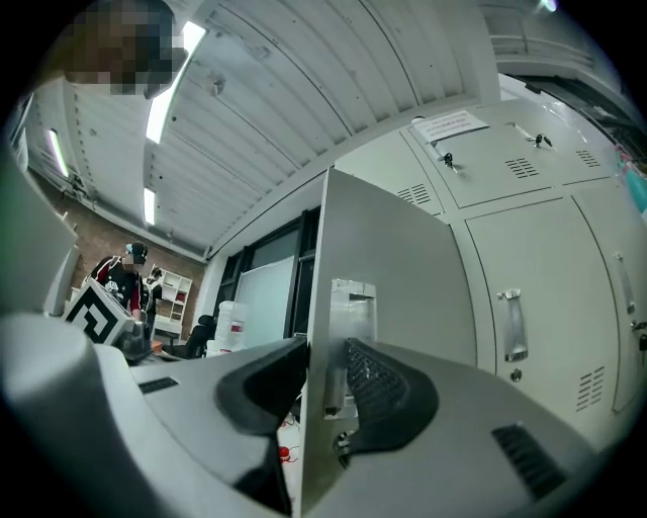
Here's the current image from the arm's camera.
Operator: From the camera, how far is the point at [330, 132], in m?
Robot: 1.30 meters
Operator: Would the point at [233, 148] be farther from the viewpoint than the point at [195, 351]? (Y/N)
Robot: N
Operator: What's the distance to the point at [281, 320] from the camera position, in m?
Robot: 1.62 meters
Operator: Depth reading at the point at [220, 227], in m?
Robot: 2.87 meters
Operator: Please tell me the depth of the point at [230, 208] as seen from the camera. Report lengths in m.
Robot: 2.37 meters
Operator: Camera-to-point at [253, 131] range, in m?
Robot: 1.25 meters
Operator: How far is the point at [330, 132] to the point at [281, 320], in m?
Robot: 2.10 meters
